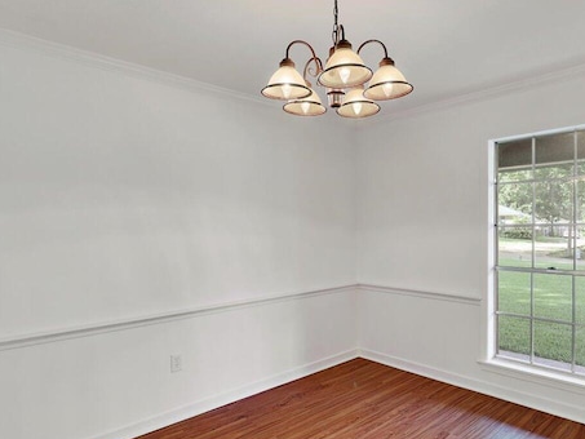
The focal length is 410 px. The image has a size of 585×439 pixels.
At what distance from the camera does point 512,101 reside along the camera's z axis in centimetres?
327

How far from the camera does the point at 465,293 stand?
11.6 ft

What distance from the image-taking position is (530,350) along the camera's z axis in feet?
10.7

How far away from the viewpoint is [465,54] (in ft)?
8.82

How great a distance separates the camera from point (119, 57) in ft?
9.23

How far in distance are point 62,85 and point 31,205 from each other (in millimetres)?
780

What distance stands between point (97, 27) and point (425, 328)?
351 cm

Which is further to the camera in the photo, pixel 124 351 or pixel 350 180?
pixel 350 180

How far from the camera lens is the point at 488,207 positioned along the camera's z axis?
341 centimetres

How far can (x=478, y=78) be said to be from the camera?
3.10 meters

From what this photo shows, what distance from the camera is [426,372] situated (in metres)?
3.79

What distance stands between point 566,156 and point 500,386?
194 centimetres

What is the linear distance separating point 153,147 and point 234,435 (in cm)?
212

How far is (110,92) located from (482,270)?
3.21m

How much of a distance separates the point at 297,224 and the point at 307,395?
61.1 inches

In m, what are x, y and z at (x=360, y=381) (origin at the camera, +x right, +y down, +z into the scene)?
(0.64, 1.51, 3.69)

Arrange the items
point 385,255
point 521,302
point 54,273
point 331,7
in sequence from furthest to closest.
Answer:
point 385,255 > point 521,302 > point 54,273 > point 331,7

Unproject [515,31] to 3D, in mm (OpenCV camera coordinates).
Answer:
(1316, -1101, 2356)

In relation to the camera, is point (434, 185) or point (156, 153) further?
point (434, 185)

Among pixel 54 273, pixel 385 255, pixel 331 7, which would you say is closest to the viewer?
pixel 331 7

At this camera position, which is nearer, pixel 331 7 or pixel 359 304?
pixel 331 7

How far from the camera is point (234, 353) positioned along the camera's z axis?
3.40 m

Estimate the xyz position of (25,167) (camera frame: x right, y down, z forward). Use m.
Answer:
(-1.58, -0.31, 2.52)
